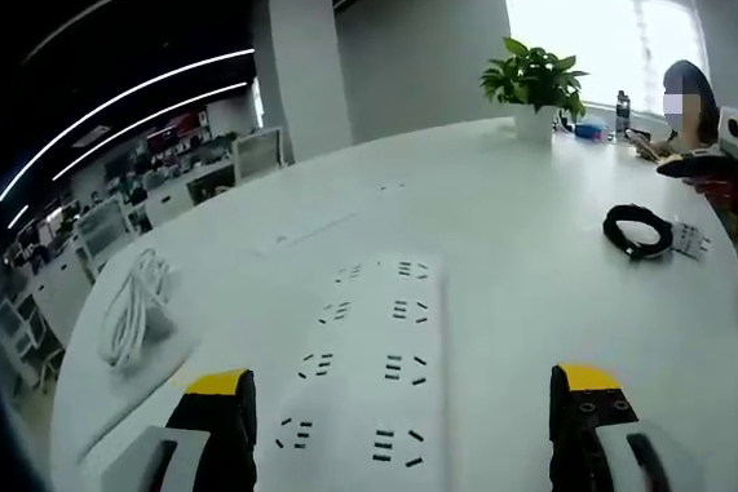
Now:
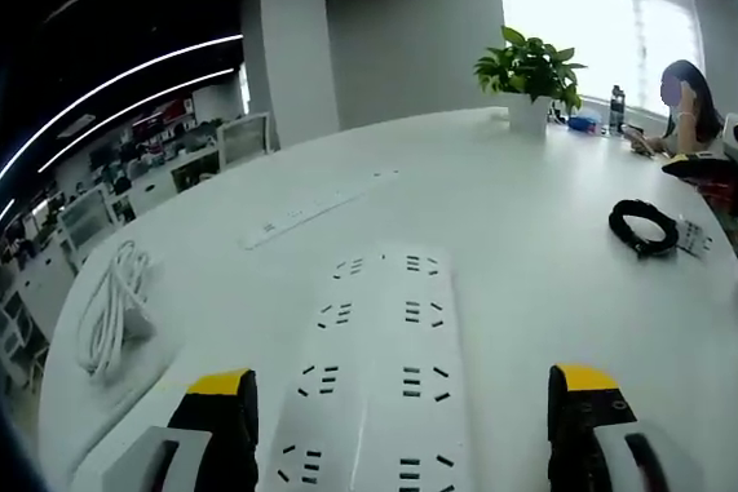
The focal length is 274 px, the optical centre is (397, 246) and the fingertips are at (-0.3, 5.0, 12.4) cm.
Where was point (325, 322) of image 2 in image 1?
[325, 318]
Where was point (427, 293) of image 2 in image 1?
[414, 294]
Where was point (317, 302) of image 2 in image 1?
[319, 302]
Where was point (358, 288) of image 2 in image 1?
[355, 290]
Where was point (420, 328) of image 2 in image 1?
[406, 323]
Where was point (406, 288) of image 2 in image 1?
[396, 290]
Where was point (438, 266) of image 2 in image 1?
[428, 271]
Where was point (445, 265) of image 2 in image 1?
[435, 270]
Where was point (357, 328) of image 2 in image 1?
[351, 323]
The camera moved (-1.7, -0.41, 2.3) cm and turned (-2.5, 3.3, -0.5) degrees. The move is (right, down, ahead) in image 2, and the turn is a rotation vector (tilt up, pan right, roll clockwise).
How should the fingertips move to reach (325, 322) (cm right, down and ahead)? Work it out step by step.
Match in image 1: (325, 318)
Lens distortion: small
Corrected for the turn = (325, 318) rotated by (2.5, -3.3, 0.5) degrees = (308, 306)
Shift in x = 308 - 325 = -17 px
Pixels from centre = 308 - 397 = -89 px
Depth = (focal length * move right - pixels from centre * move ahead) / shift = (274 * (-1.7) - (-89) * 2.3) / (-17) = (-465.8 - (-204.7)) / (-17) = -261.1 / (-17) = 15.4 cm
Right of the camera: about -4.3 cm
Down from the camera: about 4.5 cm
From the fingertips = (right, down, depth) - fingertips = (-4.3, 4.5, 15.4) - (-0.3, 5.0, 12.4) = (-4.0, -0.5, 3.0) cm
Would the fingertips close on that exact spot? no
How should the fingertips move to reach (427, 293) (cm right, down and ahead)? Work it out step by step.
Match in image 1: (414, 294)
Lens distortion: small
Corrected for the turn = (414, 294) rotated by (2.5, -3.3, 0.5) degrees = (398, 282)
Shift in x = 398 - 427 = -29 px
Pixels from centre = 398 - 397 = 1 px
Depth = (focal length * move right - pixels from centre * move ahead) / shift = (274 * (-1.7) - 1 * 2.3) / (-29) = (-465.8 - 2.3) / (-29) = -468.1 / (-29) = 16.1 cm
Right of the camera = (x - centre x) * depth / focal length = (427 - 397) * 16.1 / 274 = 1.8 cm
Down from the camera = (y - centre y) * depth / focal length = (293 - 246) * 16.1 / 274 = 2.8 cm
From the fingertips = (right, down, depth) - fingertips = (1.8, 2.8, 16.1) - (-0.3, 5.0, 12.4) = (2.1, -2.2, 3.7) cm
Would the fingertips close on that exact spot? no
